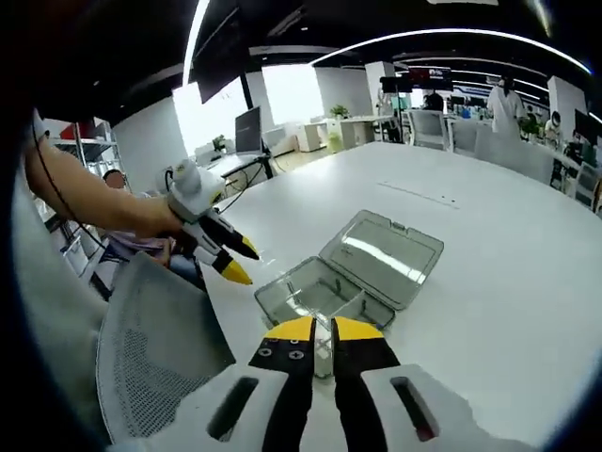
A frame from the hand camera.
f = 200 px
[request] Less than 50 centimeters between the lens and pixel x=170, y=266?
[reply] No.
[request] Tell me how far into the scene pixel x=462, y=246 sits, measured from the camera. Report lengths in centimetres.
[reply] 32.0
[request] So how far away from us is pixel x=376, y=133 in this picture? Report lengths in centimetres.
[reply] 353.8
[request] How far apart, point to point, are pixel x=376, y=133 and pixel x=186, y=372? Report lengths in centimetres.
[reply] 420.7
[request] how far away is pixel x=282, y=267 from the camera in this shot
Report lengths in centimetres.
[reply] 37.4
